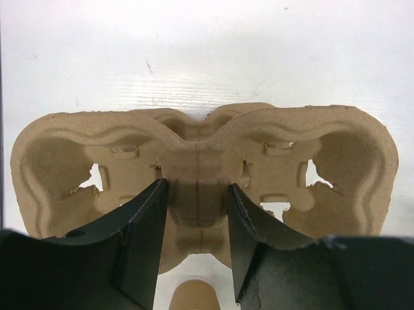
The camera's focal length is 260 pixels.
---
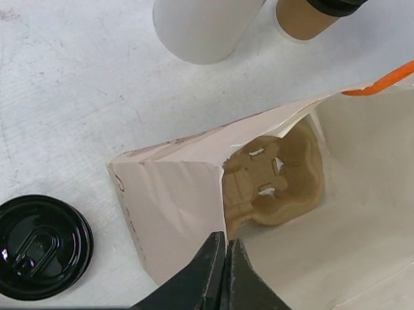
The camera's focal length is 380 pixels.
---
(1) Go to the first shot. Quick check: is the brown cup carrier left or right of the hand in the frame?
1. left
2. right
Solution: 2
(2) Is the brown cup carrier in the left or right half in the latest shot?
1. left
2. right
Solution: 2
